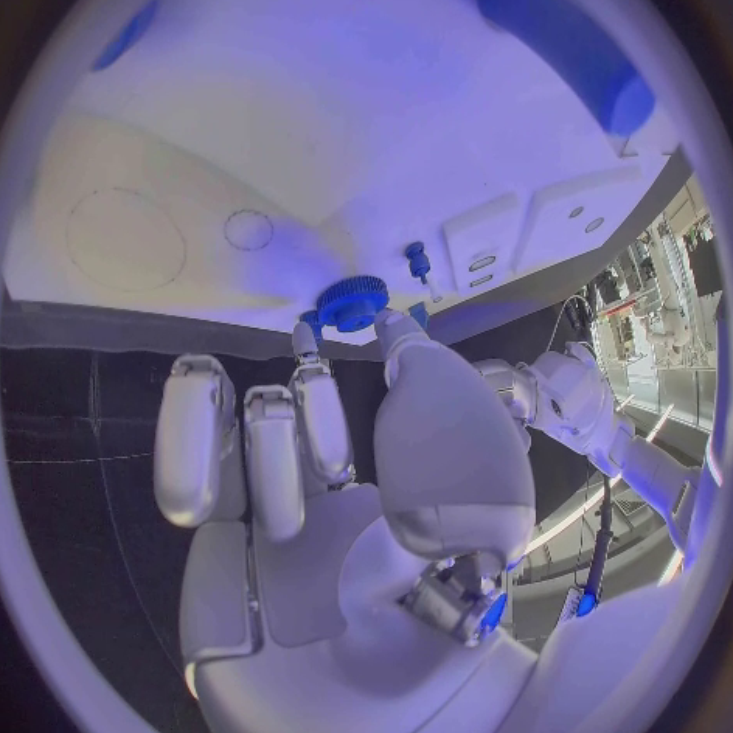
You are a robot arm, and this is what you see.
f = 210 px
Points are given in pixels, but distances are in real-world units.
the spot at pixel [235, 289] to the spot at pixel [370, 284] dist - 9.2 centimeters
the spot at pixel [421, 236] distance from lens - 12.1 centimeters
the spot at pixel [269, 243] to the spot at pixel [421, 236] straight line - 9.1 centimeters
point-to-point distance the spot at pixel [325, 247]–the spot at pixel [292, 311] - 7.0 centimeters
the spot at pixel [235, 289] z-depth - 11.3 centimeters
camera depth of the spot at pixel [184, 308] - 10.5 centimeters
